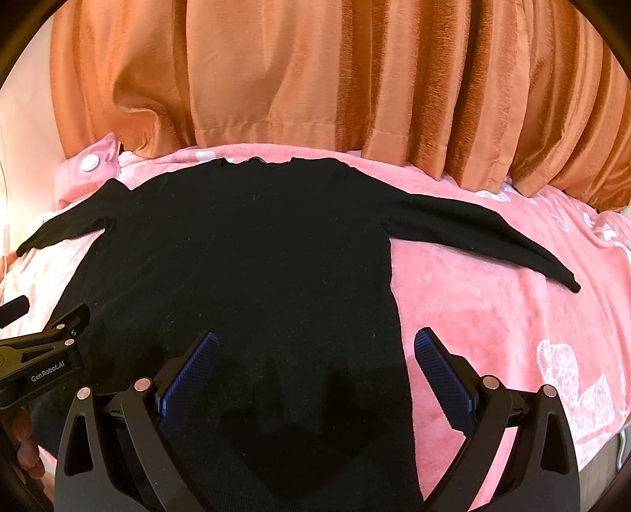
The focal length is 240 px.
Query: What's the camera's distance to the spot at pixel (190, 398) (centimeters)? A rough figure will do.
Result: Approximately 8 cm.
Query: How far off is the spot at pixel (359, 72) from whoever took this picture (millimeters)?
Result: Close to 340 mm.
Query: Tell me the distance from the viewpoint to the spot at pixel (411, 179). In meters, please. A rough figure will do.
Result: Roughly 0.42 m.
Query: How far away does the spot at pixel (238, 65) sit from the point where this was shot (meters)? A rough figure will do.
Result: Close to 0.31 m.
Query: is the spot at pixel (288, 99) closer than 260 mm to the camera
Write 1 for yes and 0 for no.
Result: 0
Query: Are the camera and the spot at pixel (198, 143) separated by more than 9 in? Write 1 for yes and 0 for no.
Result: 1
